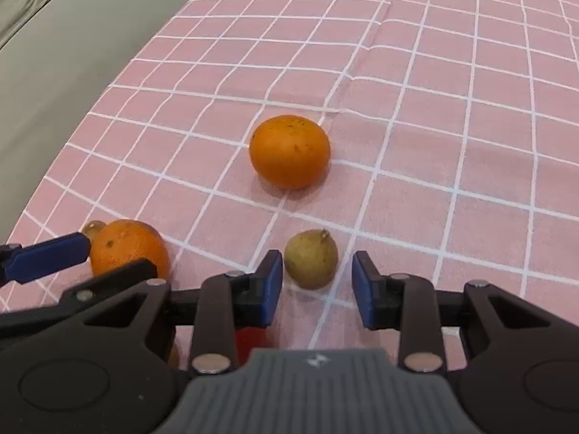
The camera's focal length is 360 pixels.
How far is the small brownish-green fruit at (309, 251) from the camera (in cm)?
17.7
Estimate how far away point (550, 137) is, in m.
0.201
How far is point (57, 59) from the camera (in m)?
0.395
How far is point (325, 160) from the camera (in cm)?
19.6
